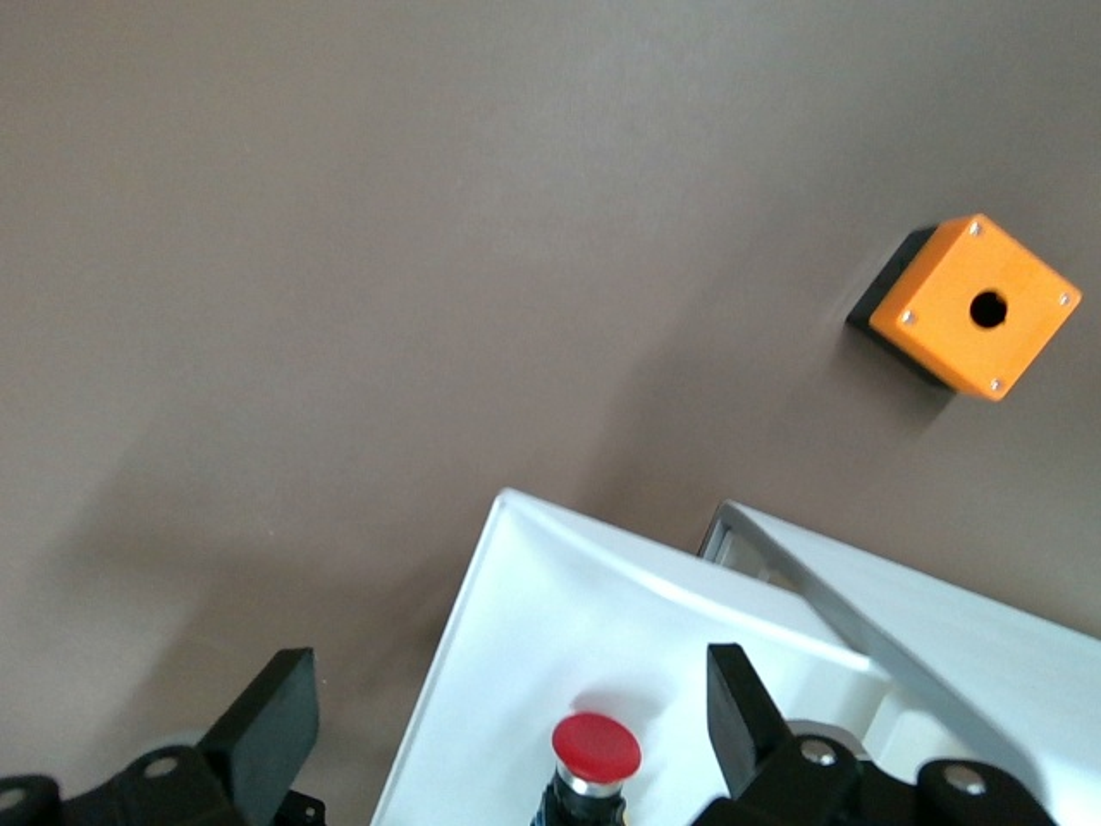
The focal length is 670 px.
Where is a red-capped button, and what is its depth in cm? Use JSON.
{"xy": [597, 749], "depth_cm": 27.5}
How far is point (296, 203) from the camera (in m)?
0.404
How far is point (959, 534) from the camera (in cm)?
44.3
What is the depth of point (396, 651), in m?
0.450
